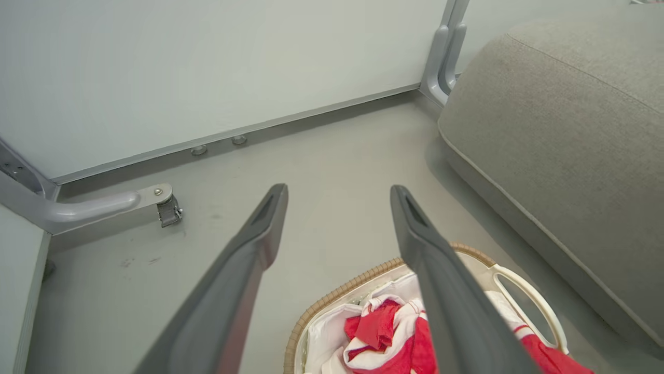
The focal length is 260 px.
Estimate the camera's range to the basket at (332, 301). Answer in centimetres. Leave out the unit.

30.3

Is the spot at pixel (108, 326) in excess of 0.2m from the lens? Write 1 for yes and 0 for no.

1

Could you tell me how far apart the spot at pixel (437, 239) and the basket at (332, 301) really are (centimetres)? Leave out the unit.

26.0

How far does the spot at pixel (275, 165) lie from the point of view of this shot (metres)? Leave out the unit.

0.629

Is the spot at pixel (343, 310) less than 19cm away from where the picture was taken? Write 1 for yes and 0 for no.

0

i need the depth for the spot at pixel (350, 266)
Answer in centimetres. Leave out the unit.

47.5

